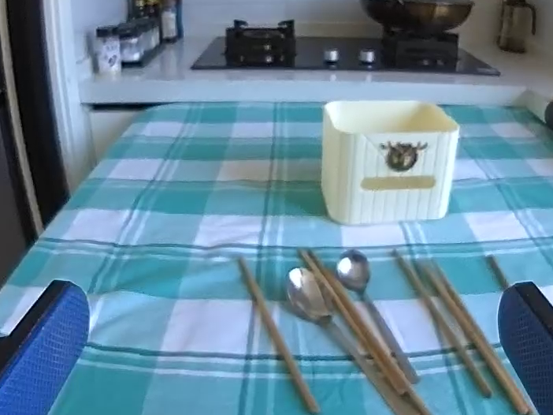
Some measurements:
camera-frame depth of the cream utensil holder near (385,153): 0.571 meters
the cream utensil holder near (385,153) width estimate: 0.167 meters
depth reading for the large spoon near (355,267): 0.499 meters
